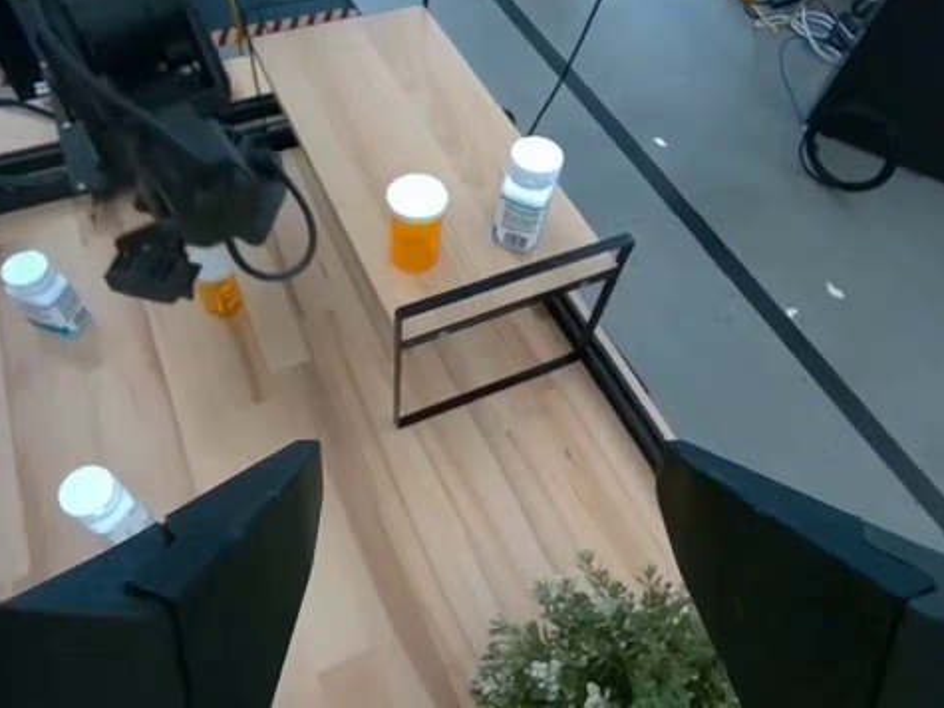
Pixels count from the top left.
<question>The translucent orange medicine bottle at 416,191: how far in front of the fingers, along the direction the hand points?</question>
<answer>0.391 meters</answer>
<question>How far does the hand have to reach forward to get level with the white bottle at 535,164?</question>
<answer>0.396 meters</answer>
<question>For alignment with the white bottle at 535,164, how should the TCP move sideways and vertically in the tool frame?</question>
<answer>right 0.061 meters, up 0.019 meters</answer>
<question>how far sideways is the translucent orange medicine bottle at 416,191 from the tool tip</question>
<answer>left 0.026 meters</answer>
